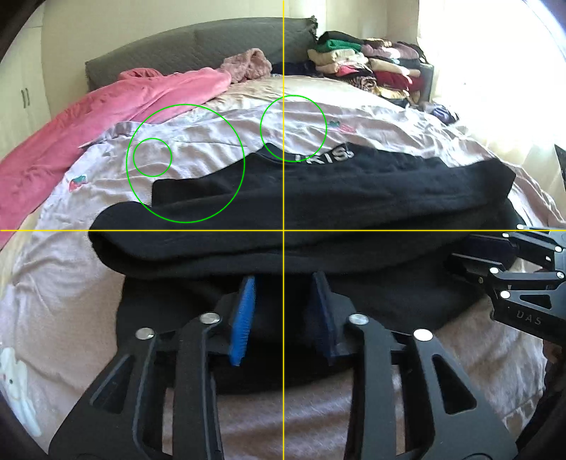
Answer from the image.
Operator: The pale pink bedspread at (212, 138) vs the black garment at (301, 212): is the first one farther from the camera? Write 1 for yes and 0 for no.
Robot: 1
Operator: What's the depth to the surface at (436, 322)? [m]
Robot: about 0.110 m
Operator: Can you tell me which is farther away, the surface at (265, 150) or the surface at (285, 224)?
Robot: the surface at (265, 150)
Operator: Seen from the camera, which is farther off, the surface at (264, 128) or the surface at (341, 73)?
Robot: the surface at (341, 73)
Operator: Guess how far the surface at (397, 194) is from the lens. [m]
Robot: about 0.151 m
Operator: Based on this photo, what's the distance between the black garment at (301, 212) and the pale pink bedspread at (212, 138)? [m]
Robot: about 0.269 m
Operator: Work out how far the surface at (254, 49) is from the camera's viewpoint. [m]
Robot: about 1.264 m
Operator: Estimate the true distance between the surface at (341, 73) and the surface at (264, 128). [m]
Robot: about 1.419 m
